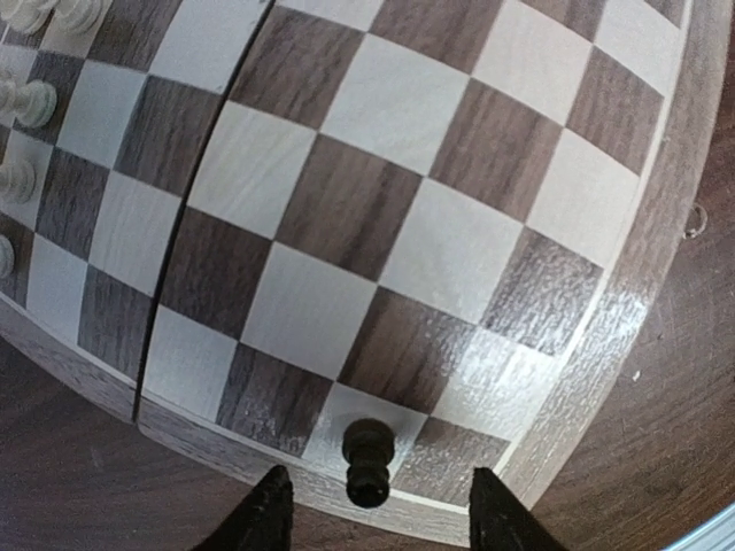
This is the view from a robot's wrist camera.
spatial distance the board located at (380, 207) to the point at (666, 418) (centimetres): 16.4
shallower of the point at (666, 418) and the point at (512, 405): point at (512, 405)
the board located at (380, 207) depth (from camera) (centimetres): 9.7
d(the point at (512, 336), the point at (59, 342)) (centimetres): 15.2
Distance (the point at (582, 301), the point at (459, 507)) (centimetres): 8.1
